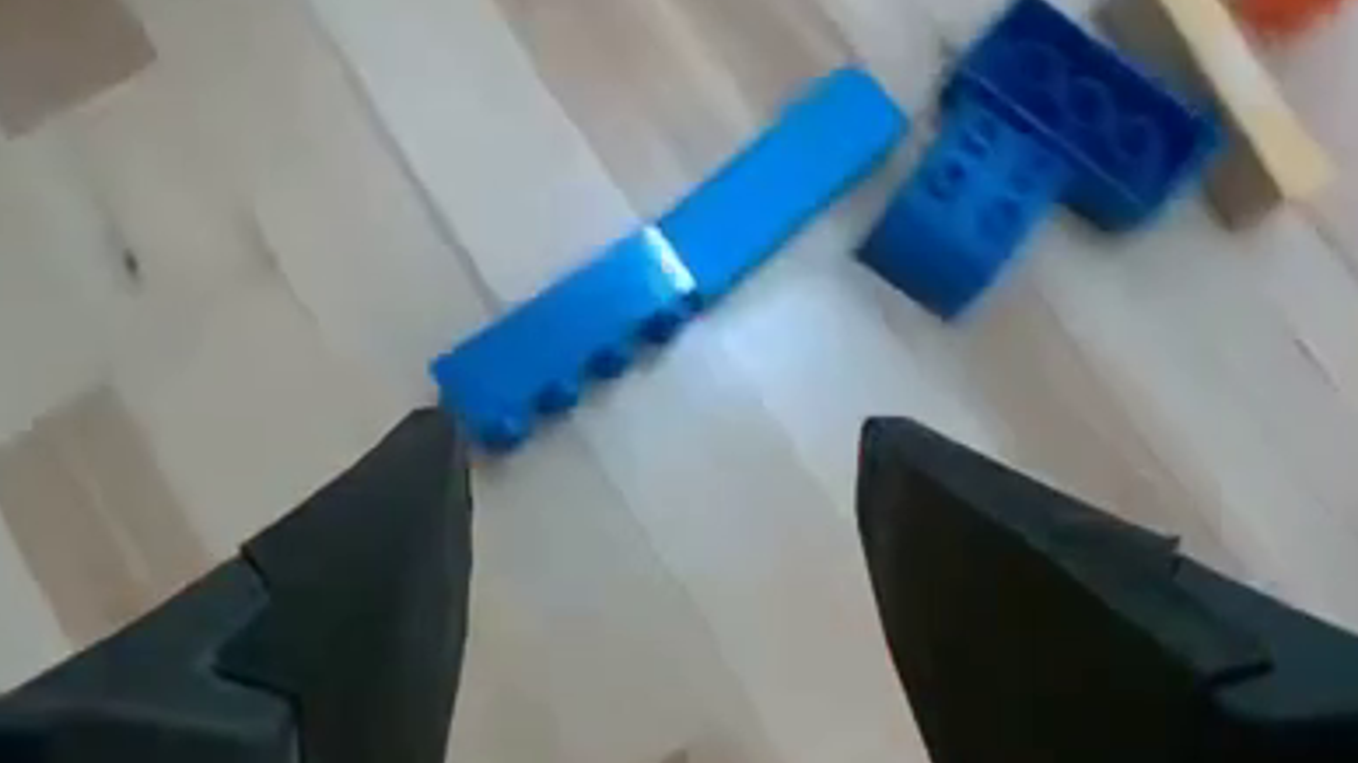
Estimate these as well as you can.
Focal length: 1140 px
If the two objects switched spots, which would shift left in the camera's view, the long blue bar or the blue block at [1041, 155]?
the blue block

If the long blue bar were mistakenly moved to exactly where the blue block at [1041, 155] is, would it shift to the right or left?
right

